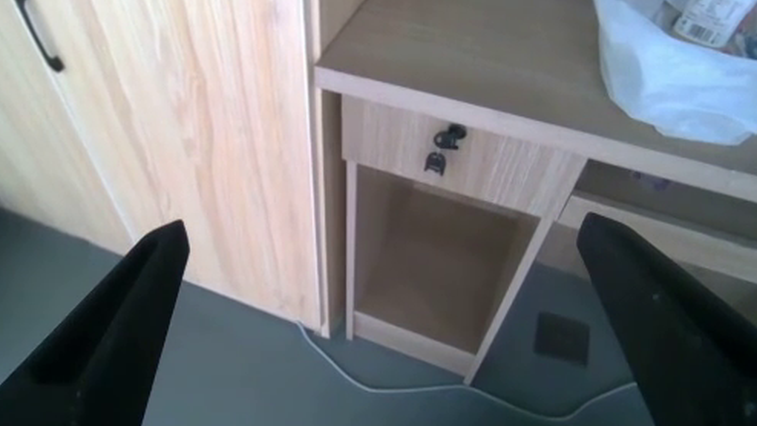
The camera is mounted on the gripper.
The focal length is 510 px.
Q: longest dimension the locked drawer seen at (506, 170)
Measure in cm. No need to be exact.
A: 29 cm
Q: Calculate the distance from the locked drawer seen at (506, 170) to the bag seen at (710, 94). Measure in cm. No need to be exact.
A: 21 cm
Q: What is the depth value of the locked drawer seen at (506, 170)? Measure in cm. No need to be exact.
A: 61 cm
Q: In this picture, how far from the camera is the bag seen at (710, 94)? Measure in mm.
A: 487 mm
